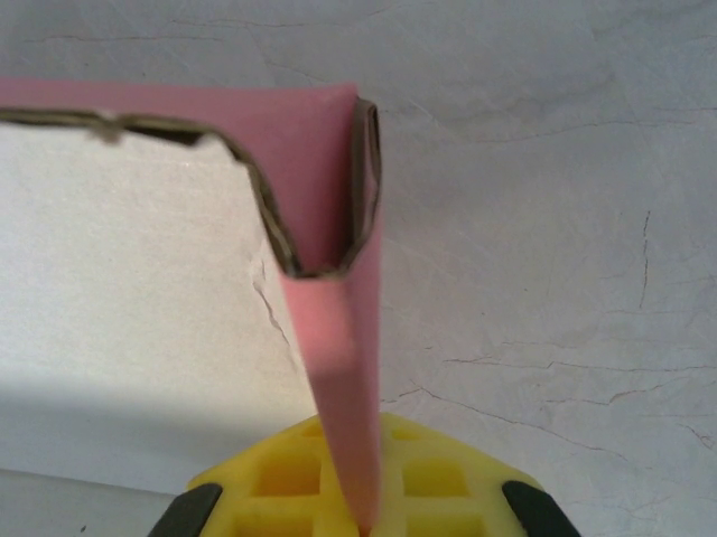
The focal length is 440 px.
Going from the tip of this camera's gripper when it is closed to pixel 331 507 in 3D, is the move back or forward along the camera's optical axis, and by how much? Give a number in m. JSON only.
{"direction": "back", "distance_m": 0.034}

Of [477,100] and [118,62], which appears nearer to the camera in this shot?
[118,62]

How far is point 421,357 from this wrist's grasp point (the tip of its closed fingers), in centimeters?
9.9

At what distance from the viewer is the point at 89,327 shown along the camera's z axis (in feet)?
0.551

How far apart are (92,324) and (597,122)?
0.237 meters

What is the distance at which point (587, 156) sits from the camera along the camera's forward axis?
0.204 m

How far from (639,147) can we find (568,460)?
0.494ft

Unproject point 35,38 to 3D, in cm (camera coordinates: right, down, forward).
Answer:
(-12.3, -9.0, 16.9)

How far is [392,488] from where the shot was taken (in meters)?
0.066

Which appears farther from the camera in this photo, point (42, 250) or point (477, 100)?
point (477, 100)

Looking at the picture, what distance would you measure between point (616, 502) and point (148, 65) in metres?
0.278

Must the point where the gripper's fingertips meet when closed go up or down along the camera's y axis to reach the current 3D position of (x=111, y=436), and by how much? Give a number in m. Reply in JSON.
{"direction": "down", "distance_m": 0.029}

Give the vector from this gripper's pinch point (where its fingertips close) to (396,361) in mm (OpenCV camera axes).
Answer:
(17, 4, 93)

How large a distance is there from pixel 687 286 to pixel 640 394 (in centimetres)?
5.7

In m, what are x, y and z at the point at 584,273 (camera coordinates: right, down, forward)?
(0.106, 0.002, 0.202)

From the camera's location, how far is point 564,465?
196 millimetres

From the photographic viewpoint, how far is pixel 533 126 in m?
0.200

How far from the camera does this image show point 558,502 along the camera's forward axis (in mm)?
195

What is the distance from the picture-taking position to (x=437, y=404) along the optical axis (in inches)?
7.41

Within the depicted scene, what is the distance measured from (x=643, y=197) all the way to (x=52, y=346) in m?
0.264

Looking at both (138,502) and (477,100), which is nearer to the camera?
(138,502)

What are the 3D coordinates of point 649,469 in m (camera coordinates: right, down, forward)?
(0.138, 0.093, 0.203)

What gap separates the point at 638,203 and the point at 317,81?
0.523 feet

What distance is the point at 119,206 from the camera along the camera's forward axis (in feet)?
0.562

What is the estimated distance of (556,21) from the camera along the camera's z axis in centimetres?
20.5
